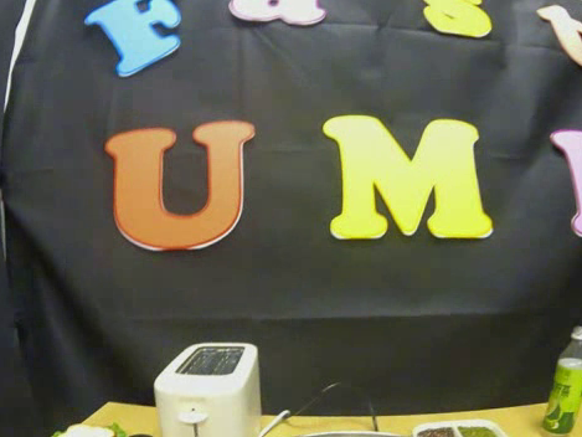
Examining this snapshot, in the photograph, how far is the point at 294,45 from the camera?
32.59 inches

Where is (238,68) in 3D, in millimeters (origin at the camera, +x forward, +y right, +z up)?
(828, -104, 387)

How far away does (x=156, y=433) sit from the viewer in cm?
52.6

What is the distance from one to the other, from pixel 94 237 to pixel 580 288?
1060 millimetres

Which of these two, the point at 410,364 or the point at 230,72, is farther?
the point at 230,72

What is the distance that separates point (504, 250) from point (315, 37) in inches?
25.84

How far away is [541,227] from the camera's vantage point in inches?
29.11

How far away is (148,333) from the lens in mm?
719

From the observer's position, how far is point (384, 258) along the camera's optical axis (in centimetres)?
76.1

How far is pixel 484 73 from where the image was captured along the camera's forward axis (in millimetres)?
800

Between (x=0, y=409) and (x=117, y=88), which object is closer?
(x=0, y=409)

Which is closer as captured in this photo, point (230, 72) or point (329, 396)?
point (329, 396)

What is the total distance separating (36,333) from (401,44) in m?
1.09

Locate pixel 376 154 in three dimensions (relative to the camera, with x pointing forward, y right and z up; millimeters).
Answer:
(792, 174, 153)

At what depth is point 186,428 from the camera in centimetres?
40.6

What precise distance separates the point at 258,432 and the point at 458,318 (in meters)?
0.47

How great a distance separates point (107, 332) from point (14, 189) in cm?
44.0

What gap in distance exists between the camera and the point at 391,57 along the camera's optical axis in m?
0.81

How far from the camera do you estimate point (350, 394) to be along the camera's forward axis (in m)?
0.71

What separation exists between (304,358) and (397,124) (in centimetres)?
57.5

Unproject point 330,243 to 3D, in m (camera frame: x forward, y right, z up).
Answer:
(0.771, 0.078, -0.055)
